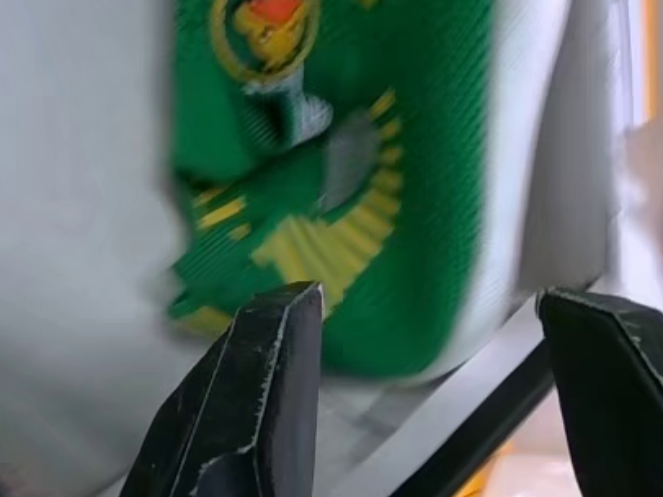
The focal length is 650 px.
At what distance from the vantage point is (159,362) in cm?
14.7

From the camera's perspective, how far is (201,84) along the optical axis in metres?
0.136

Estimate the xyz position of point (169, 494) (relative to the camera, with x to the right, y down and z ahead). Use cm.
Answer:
(-1.5, 2.3, 6.1)

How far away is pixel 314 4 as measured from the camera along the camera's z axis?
0.133 metres

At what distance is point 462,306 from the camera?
13.8 cm

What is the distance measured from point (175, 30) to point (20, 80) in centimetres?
3.0

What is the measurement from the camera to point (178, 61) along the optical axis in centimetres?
13.3

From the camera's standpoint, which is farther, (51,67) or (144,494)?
(51,67)

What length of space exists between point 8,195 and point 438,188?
0.265 feet

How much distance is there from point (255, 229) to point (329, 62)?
40 millimetres

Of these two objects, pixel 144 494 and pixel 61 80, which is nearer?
pixel 144 494

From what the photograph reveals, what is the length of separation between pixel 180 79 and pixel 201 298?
4.8cm

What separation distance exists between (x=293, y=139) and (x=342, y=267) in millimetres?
30

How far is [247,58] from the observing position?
13.6cm

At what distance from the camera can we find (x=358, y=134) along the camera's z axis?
0.142m

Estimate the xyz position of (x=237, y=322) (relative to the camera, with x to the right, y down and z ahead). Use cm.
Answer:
(-1.2, 0.9, 8.2)

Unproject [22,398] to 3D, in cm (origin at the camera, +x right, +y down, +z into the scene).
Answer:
(-5.9, 2.9, 12.7)

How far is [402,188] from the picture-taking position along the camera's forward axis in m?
0.138

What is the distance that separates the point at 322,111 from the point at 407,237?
0.033 m

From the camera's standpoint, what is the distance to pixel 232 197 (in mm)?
147
